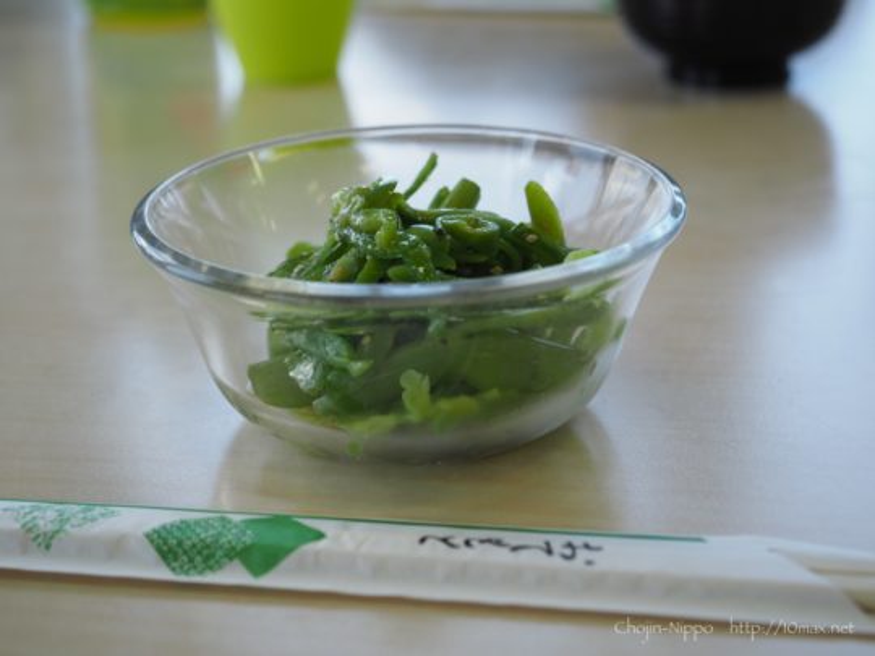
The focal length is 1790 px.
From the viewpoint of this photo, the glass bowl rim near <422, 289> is 0.308 m away.
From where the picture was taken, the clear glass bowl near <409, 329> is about 0.317 m away.
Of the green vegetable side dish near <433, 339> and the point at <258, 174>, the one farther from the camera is the point at <258, 174>.
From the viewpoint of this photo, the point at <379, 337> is 0.318 m away.
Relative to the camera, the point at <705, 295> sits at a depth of 0.422 m.
